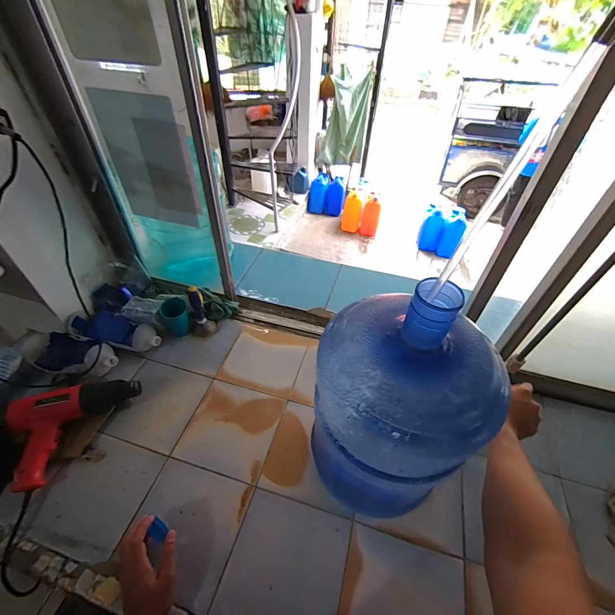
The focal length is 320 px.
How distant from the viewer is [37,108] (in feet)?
2.325

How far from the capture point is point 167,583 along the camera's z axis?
1.668 feet

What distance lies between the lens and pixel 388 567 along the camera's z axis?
57.4 centimetres

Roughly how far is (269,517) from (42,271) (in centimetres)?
81.2

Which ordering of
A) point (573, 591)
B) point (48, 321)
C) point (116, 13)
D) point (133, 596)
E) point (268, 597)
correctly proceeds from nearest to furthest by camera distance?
1. point (573, 591)
2. point (133, 596)
3. point (268, 597)
4. point (116, 13)
5. point (48, 321)

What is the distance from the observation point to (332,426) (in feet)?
1.544

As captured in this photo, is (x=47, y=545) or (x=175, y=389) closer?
(x=47, y=545)

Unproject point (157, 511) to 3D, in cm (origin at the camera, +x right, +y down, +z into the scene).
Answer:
(-29.4, 40.0, 62.2)

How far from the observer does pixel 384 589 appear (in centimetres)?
54.9

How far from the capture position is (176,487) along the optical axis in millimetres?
656

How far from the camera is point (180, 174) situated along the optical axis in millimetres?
783

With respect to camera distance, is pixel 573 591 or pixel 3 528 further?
pixel 3 528

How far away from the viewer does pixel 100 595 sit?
0.536 meters

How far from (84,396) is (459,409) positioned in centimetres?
76.4

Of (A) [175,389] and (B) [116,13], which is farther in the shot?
(A) [175,389]

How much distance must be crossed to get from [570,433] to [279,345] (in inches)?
29.49

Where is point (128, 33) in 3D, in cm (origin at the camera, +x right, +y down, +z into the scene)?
(-34.8, -53.2, 61.7)

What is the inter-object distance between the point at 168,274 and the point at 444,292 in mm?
975

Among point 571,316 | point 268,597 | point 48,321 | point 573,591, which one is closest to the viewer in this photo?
point 573,591

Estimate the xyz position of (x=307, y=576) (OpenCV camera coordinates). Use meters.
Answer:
(0.000, 0.474, 0.562)

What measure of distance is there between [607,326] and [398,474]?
617 mm

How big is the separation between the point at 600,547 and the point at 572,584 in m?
0.547

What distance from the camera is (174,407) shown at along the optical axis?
78.9cm
